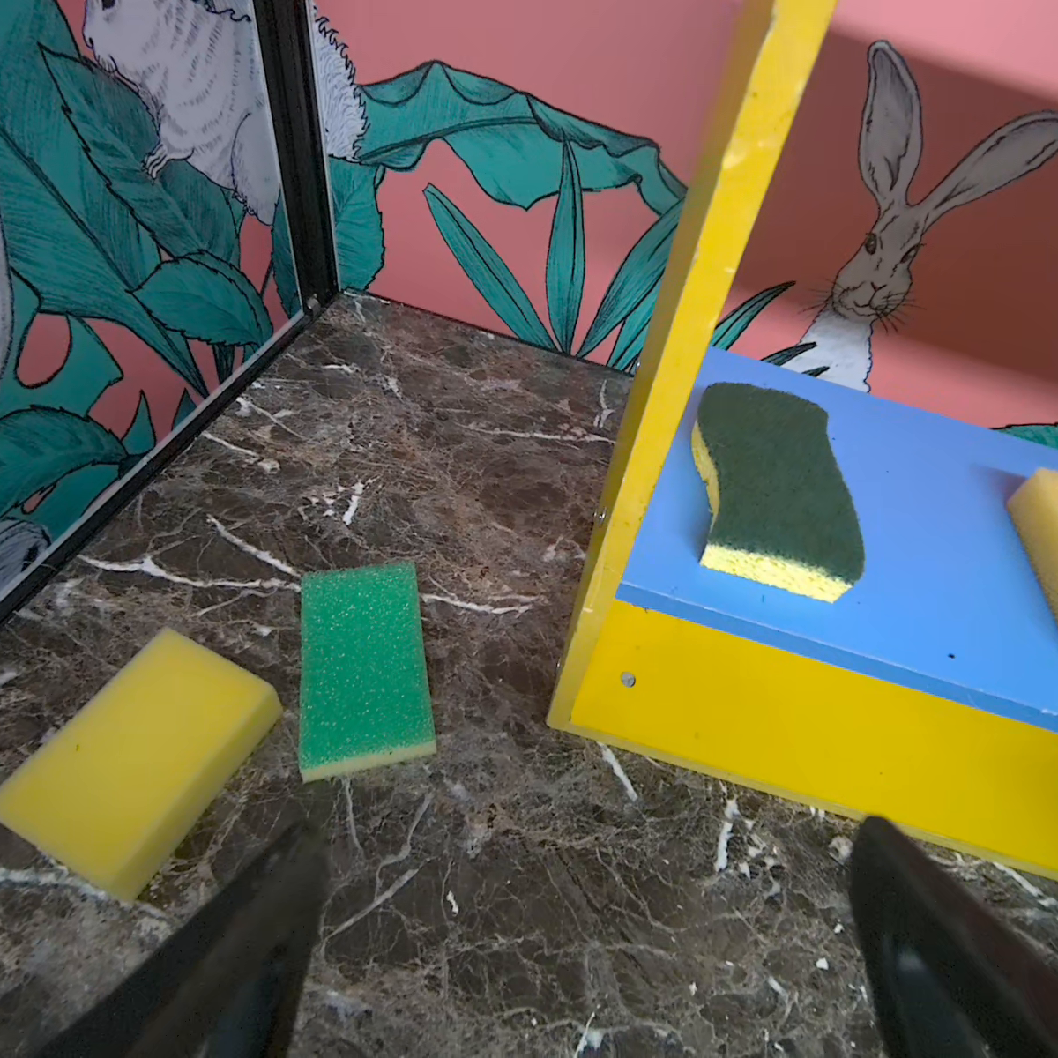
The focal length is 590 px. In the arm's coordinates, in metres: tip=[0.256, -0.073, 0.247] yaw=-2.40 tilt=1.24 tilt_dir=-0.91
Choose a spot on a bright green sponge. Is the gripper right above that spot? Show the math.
Bright green sponge: at (364, 667)
Going straight down, the gripper lands at: (458, 1030)
Error right in the picture ≈ -0.074 m
Error up in the picture ≈ 0.148 m
Picture right, in the arm's axes = (cos(yaw), sin(yaw)) = (cos(-2.40), sin(-2.40)) = (-0.737, -0.675)
Picture up, in the arm's axes = (-sin(yaw), cos(yaw)) = (0.675, -0.737)
Move = error right · picture right + error up · picture up = -0.074 · (-0.737, -0.675) + 0.148 · (0.675, -0.737) = (0.154, -0.059) m
Target = tip + move = (0.256, -0.073) + (0.154, -0.059) = (0.410, -0.132) m
Distance to move = √(0.154² + (-0.059)²) = 0.165 m
Lined up (within 0.02 m)? 0.165 ≥ 0.02, so no
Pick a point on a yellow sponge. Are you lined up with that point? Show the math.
Yellow sponge: at (138, 759)
Going straight down, the gripper lands at: (458, 1030)
Error right in the picture ≈ -0.163 m
Error up in the picture ≈ 0.090 m
Picture right, in the arm's axes = (cos(yaw), sin(yaw)) = (cos(-2.40), sin(-2.40)) = (-0.737, -0.675)
Picture up, in the arm's axes = (-sin(yaw), cos(yaw)) = (0.675, -0.737)
Move = error right · picture right + error up · picture up = -0.163 · (-0.737, -0.675) + 0.090 · (0.675, -0.737) = (0.181, 0.044) m
Target = tip + move = (0.256, -0.073) + (0.181, 0.044) = (0.437, -0.029) m
Distance to move = √(0.181² + 0.044²) = 0.186 m
Lined up (within 0.02 m)? 0.186 ≥ 0.02, so no
